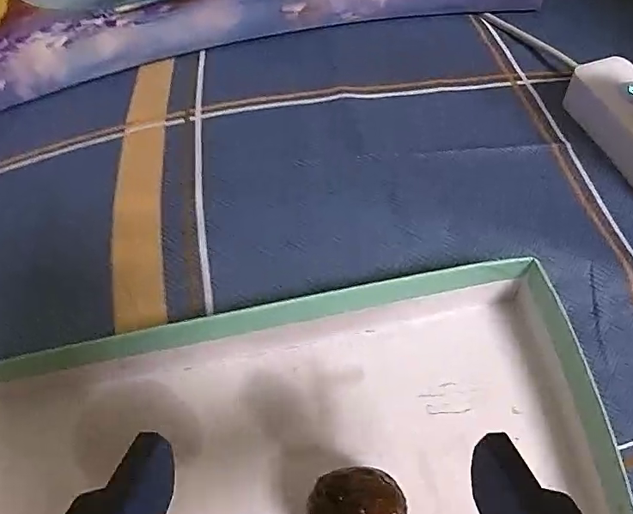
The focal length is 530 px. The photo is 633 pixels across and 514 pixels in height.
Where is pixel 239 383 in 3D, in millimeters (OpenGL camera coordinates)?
(-32, -51, -208)

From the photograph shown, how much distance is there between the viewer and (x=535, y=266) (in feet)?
0.64

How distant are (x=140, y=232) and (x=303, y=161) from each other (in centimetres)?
9.0

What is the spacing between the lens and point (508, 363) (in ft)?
0.67

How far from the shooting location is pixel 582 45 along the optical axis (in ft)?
1.06

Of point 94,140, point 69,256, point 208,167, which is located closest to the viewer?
point 69,256

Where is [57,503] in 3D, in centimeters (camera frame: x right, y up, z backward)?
(-10.9, -10.1, -18.4)

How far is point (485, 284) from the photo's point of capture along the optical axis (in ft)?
0.68

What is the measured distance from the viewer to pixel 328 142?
27.6 centimetres

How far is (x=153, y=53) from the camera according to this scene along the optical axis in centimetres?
33.4

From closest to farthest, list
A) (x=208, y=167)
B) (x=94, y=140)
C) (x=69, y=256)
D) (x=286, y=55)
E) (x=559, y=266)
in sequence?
(x=559, y=266), (x=69, y=256), (x=208, y=167), (x=94, y=140), (x=286, y=55)

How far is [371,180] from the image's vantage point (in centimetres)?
25.9

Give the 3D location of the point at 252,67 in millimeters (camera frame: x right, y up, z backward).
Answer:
(-41, 122, -322)

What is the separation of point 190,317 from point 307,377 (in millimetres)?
59

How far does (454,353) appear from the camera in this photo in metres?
0.21

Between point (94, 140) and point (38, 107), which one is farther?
point (38, 107)

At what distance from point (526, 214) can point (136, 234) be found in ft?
0.63

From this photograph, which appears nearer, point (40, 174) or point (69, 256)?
point (69, 256)

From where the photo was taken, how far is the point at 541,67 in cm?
30.9

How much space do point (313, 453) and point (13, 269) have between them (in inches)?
7.29

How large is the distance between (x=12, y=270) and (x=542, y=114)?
0.31 m

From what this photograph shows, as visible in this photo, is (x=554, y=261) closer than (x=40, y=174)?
Yes

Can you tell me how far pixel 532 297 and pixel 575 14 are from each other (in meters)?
0.28
